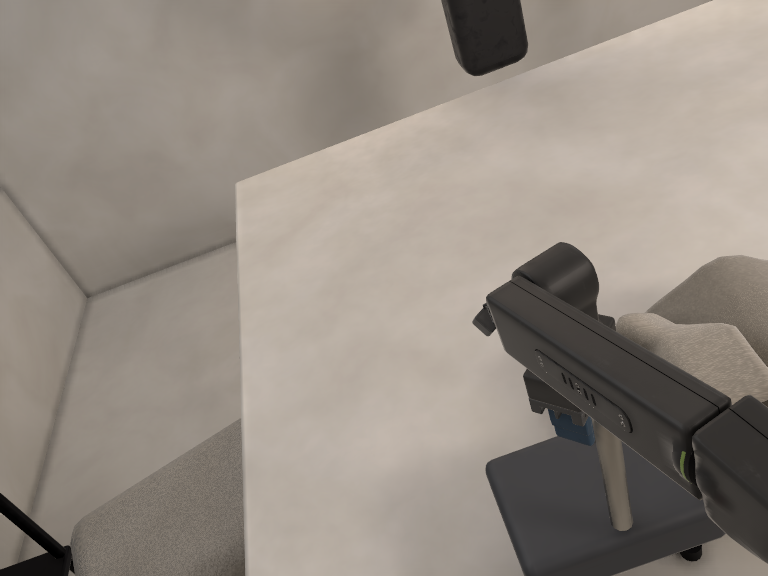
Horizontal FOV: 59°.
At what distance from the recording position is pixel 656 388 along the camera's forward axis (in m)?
0.413

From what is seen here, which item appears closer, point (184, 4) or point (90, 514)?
point (90, 514)

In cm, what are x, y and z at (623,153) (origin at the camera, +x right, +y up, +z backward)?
(57.5, 32.3, -164.4)

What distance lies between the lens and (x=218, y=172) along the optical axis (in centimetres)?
310.8

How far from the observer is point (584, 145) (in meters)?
1.721

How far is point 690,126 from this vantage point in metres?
1.643

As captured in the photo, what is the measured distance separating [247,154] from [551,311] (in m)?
2.748

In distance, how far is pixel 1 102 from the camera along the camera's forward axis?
2.759 meters

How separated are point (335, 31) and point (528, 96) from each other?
3.798ft

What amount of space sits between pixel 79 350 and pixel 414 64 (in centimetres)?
194.4

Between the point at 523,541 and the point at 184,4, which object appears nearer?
the point at 523,541

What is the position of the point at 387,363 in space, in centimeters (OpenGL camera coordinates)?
(0.7, -14.9, -135.5)

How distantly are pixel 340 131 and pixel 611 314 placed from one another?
6.807 ft

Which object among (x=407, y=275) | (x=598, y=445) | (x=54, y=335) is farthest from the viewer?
(x=54, y=335)

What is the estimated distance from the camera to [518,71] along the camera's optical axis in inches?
121.68

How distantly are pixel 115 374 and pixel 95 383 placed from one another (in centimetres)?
8.9

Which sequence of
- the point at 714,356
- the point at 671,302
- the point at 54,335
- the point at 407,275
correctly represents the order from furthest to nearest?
the point at 54,335 → the point at 407,275 → the point at 671,302 → the point at 714,356

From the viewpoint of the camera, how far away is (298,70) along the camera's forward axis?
2.905 m

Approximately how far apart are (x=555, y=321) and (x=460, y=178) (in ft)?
4.337

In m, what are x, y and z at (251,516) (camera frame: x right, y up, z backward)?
(-0.228, -0.393, -1.178)

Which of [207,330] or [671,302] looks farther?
[207,330]

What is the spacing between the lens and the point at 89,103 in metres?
2.825

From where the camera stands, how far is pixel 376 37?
9.462ft
